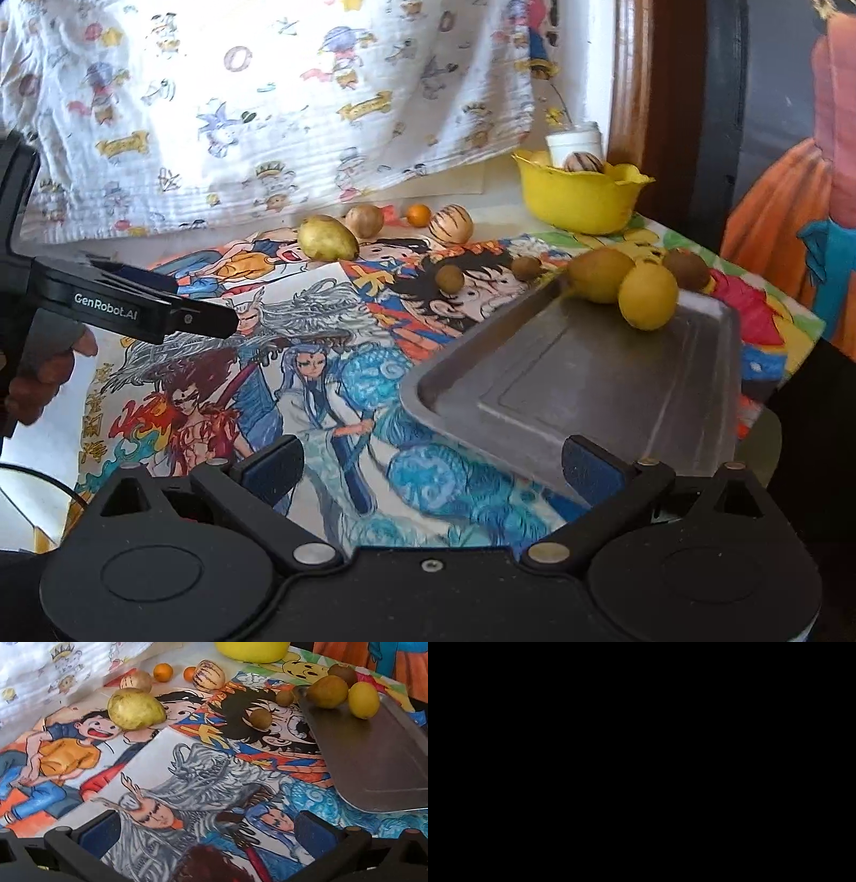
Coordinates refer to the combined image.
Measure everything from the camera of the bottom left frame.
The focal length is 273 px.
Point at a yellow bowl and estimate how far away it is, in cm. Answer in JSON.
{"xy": [253, 643], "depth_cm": 51.3}
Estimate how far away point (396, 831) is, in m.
0.21
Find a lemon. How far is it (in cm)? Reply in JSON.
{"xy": [364, 698], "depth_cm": 36.2}
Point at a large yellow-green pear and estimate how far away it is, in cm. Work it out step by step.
Location: (136, 708)
Opposite edges: (108, 716), (158, 700)
Size in pixels = sqrt((158 - 108)**2 + (716 - 700)**2) = 52 px
Physical size ~ 6.3 cm
Distance from the camera = focal length * physical size / size in pixels = 273 * 6.3 / 52 = 33.1 cm
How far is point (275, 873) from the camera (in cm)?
17.5
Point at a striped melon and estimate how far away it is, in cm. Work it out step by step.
Location: (209, 671)
Opposite edges: (194, 671), (225, 680)
Size in pixels = sqrt((225 - 194)**2 + (680 - 671)**2) = 32 px
Physical size ~ 5.1 cm
Distance from the camera = focal length * physical size / size in pixels = 273 * 5.1 / 32 = 43.5 cm
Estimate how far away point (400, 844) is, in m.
0.07
